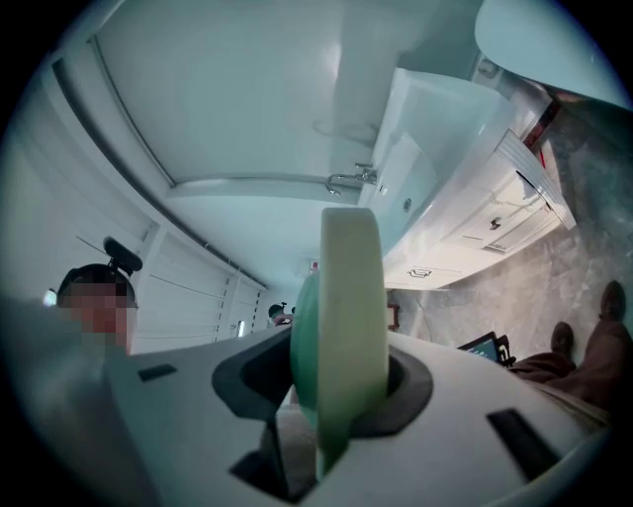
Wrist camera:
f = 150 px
how far away is the sink at <435, 197> from the spot at <407, 197>
Answer in cm.
43.8 centimetres.
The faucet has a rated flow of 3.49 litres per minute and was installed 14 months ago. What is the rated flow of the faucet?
3.49 litres per minute
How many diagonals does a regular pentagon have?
A regular pentagon has five diagonals.
How far from the camera would you say the spot at <424, 205> is? Answer in cm.
29.5 centimetres.
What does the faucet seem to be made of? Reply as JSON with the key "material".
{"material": "metal"}
What's farther from the viewpoint: the spot at <273, 229> or the spot at <210, 163>?
The spot at <273, 229>.
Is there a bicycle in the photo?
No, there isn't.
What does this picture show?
It is a fisheye view of a bathroom-like space with a white basin, a faucet and a drawered cabinet, with a pale green object at the gripper in front and people nearby.
How far off is the sink at <435, 197> from whoever took this picture? Answer in cm.
25.8 centimetres.
